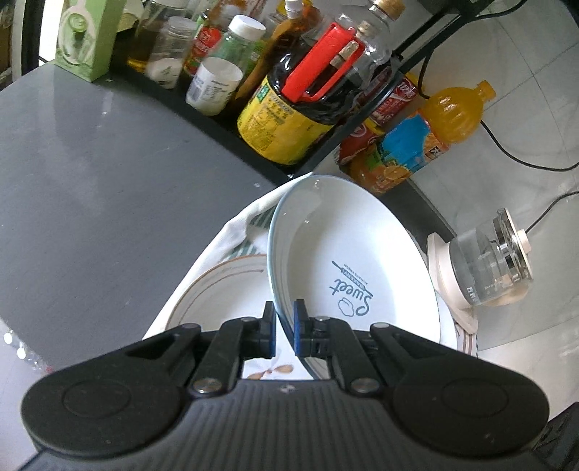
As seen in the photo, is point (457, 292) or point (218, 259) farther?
point (457, 292)

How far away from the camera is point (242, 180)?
0.974ft

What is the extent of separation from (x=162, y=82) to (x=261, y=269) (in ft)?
0.84

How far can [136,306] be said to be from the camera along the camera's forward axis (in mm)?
185

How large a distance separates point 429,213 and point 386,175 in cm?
17.2

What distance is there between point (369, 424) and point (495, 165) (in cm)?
52.7

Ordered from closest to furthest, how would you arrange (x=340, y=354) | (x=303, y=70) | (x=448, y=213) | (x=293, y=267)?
(x=340, y=354) → (x=293, y=267) → (x=303, y=70) → (x=448, y=213)

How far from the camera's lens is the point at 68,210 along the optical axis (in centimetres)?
17.6

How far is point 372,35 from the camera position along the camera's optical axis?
0.19 m

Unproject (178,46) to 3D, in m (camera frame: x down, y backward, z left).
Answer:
(-0.222, -0.229, 0.123)

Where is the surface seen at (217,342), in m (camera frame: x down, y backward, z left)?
(0.033, -0.082, 0.022)

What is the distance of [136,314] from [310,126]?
236 millimetres

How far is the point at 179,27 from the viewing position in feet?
0.69

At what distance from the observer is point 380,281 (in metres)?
0.23

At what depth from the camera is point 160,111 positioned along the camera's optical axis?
10.61 inches

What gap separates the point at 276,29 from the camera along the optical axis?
8.64 inches

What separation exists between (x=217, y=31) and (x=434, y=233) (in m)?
0.52

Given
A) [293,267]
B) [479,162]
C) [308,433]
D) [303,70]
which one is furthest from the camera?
[479,162]

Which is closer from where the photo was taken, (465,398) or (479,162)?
(465,398)

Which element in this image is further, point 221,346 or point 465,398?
point 221,346

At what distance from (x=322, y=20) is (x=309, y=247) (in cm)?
22.1

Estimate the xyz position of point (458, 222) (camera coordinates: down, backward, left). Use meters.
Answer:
(-0.041, -0.497, -0.373)

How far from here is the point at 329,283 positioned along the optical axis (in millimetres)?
205
